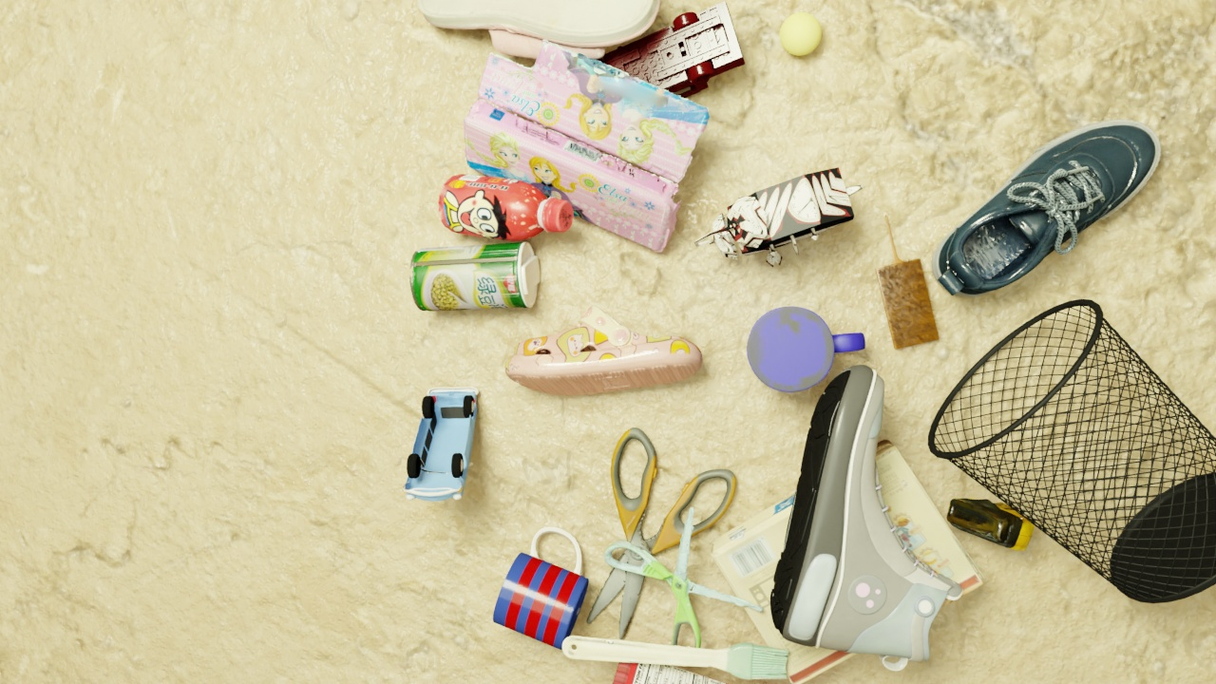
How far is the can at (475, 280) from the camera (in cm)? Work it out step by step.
Edges: (411, 279), (540, 274)
Actual size across the view ≈ 13.3 cm
Apparent size = √((540 - 411)² + (279 - 274)²) = 129 px
Focal length ≈ 870 px
Depth = focal length × actual size / apparent size = 870 × 13.3 / 129 = 89.7 cm
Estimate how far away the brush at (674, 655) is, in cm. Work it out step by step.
Edges: (562, 652), (786, 664)
Actual size across the view ≈ 21.7 cm
Apparent size = √((786 - 562)² + (664 - 652)²) = 224 px
Depth = focal length × actual size / apparent size = 870 × 21.7 / 224 = 84.3 cm
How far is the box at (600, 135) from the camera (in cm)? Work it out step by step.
Edges: (479, 86), (684, 175)
Actual size across the view ≈ 21.7 cm
Apparent size = √((684 - 479)² + (175 - 86)²) = 223 px
Depth = focal length × actual size / apparent size = 870 × 21.7 / 223 = 84.7 cm
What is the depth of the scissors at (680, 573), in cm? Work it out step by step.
Edges: (625, 540), (701, 647)
Actual size across the view ≈ 13.0 cm
Apparent size = √((701 - 625)² + (647 - 540)²) = 131 px
Depth = focal length × actual size / apparent size = 870 × 13.0 / 131 = 86.3 cm
